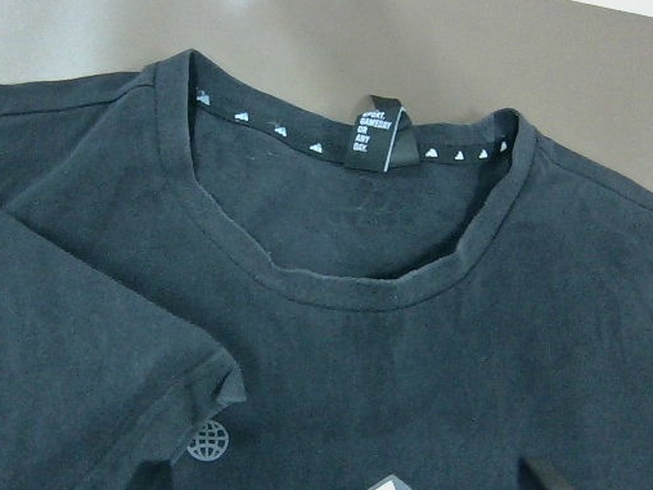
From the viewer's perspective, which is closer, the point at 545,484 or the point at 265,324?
the point at 545,484

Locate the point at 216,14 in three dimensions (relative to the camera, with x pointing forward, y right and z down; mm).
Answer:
(309, -57, -120)

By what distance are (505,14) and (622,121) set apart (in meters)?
0.100

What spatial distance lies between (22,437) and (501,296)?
9.03 inches

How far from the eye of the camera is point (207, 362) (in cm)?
22.4

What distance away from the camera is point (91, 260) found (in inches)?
9.92

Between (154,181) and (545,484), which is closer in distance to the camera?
(545,484)

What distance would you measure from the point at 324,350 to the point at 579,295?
0.490 ft

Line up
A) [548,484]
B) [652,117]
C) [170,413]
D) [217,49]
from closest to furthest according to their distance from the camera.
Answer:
[548,484] → [170,413] → [217,49] → [652,117]

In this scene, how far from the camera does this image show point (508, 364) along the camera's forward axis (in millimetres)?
307

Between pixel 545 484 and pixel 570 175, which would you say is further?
pixel 570 175

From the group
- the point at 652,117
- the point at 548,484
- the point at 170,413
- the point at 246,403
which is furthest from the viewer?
the point at 652,117

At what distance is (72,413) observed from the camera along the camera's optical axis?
0.204 meters

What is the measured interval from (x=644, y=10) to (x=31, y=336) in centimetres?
42.2

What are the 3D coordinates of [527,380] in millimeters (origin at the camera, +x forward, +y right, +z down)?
(308, 102, 69)

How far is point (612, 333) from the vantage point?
33.3 centimetres

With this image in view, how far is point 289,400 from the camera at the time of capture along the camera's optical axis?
0.266m

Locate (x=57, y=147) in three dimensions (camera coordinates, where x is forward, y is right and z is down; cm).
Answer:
(26.2, -12.0, -4.4)

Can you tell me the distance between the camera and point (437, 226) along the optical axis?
312 mm

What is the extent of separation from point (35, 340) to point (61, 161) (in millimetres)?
87

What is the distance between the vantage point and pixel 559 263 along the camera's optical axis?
330mm

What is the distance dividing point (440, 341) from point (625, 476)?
0.397 feet

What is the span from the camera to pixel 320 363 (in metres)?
0.275
